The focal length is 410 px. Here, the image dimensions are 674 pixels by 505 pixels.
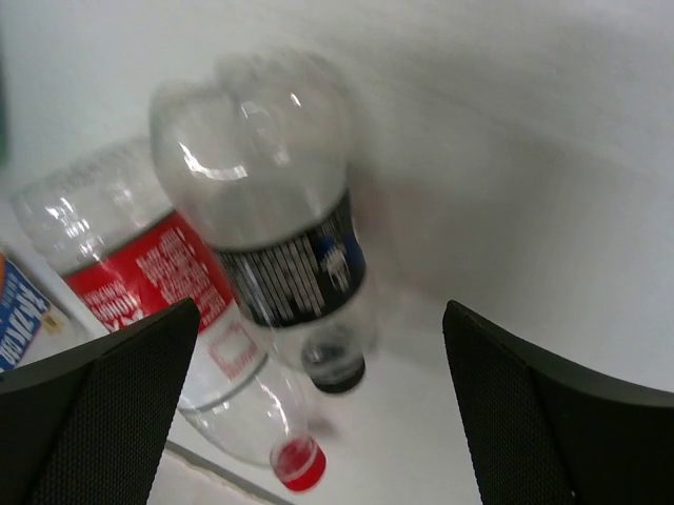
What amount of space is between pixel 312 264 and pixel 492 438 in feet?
0.249

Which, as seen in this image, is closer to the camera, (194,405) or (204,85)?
(204,85)

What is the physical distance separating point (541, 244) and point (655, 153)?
1.87 inches

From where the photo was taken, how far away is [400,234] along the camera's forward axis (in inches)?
7.15

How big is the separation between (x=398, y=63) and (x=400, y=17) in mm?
14

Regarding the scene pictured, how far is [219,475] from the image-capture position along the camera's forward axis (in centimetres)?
40.4

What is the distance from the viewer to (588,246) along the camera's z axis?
15.7 centimetres

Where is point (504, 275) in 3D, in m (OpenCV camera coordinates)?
(0.072, 0.007, 0.176)

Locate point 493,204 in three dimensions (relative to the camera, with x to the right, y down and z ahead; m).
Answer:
(0.061, -0.021, 0.160)

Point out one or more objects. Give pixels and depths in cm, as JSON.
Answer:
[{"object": "red-labelled bottle", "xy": [137, 284], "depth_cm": 17.6}]

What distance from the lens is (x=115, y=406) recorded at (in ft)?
0.310

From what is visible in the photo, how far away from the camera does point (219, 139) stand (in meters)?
0.124

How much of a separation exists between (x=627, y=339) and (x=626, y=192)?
70 millimetres

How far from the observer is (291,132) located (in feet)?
0.423

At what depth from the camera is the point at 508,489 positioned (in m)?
0.092

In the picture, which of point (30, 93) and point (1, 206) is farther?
point (1, 206)

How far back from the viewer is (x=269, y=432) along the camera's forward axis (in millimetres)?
236

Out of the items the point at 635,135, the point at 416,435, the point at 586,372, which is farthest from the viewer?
the point at 416,435
